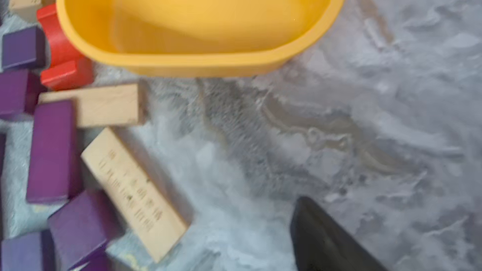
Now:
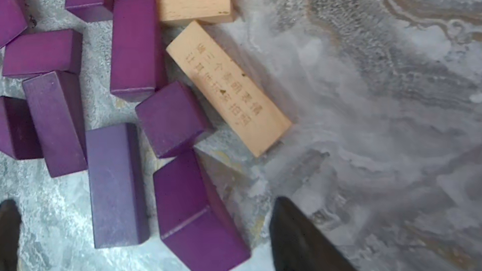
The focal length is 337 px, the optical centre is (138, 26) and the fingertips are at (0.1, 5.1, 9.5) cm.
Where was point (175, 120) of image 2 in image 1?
[84, 231]
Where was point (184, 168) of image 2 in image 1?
out of view
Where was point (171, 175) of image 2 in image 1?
out of view
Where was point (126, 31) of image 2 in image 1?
[45, 138]
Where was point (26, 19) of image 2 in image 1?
out of view
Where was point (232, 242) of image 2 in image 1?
out of view
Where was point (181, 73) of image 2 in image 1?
[93, 178]
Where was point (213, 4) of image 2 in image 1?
[123, 111]
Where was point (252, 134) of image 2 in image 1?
[154, 239]
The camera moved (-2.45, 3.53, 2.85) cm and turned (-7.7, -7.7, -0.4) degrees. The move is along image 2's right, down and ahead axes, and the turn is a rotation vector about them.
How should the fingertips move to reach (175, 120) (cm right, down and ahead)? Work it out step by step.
Match in image 1: (84, 231)
Lens distortion: small, but non-square pixels can throw off triangulation
Depth ≈ 17.9 cm
Right of the camera ≈ 2.0 cm
Down from the camera ≈ 4.6 cm
From the fingertips = (right, down, depth) − fingertips = (2.0, 4.6, 17.9) − (0.1, 5.1, 9.5) = (1.9, -0.5, 8.4) cm
Between the fingers? no
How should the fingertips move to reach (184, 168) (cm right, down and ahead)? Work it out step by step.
Match in image 1: out of view, so can't triangulate
Depth ≈ 18.8 cm
Right of the camera ≈ 2.5 cm
Down from the camera ≈ 7.4 cm
From the fingertips = (right, down, depth) − fingertips = (2.5, 7.4, 18.8) − (0.1, 5.1, 9.5) = (2.4, 2.3, 9.3) cm
Between the fingers? no
